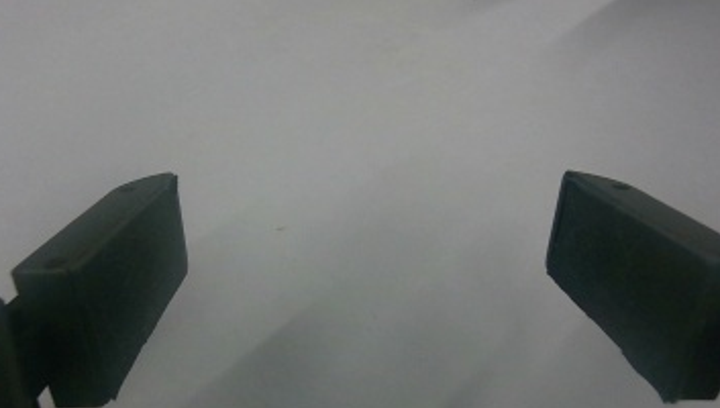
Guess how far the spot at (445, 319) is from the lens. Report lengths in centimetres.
12.3 centimetres

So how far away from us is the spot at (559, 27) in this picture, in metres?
0.218 metres

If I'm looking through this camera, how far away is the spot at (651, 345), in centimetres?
7.4 centimetres

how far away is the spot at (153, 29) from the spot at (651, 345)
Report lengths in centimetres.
22.7 centimetres

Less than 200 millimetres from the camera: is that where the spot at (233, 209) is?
Yes

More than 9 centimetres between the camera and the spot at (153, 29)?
Yes

